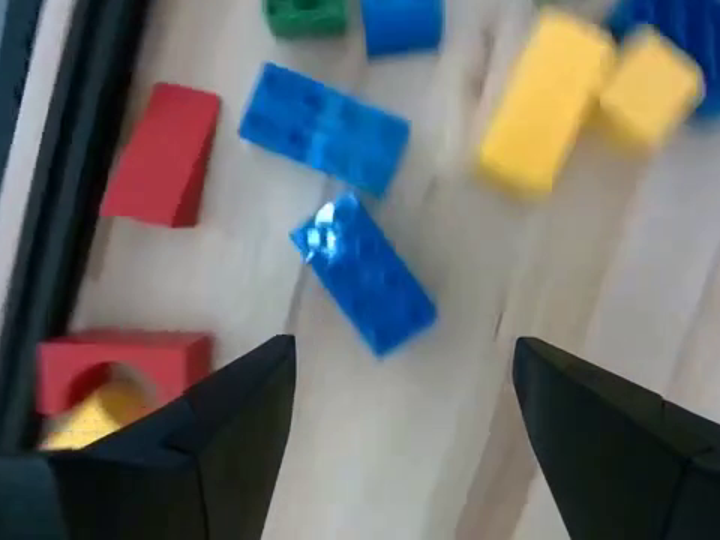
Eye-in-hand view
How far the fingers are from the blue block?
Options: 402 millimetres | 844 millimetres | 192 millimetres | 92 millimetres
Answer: 92 millimetres
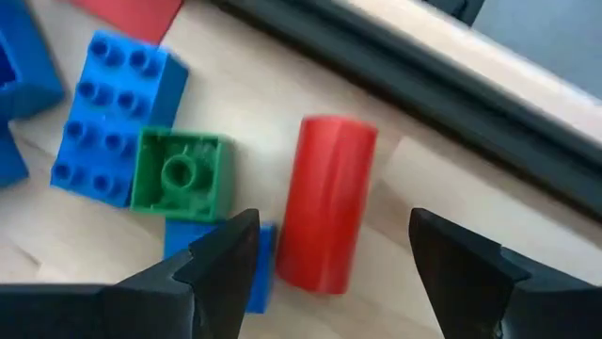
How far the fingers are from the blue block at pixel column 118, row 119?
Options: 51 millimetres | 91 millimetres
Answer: 91 millimetres
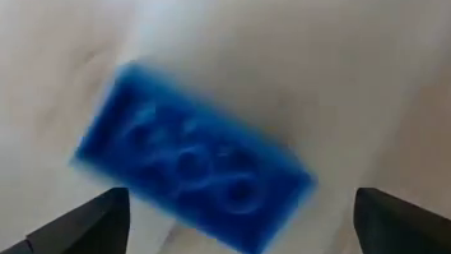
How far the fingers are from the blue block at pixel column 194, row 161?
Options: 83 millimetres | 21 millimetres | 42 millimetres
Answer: 21 millimetres
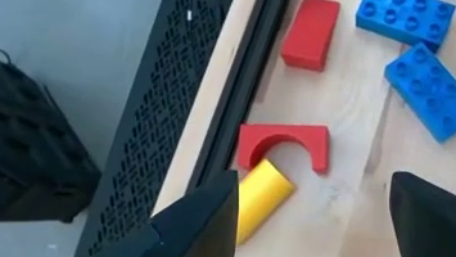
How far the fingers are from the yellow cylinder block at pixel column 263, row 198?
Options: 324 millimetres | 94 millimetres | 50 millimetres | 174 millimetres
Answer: 174 millimetres
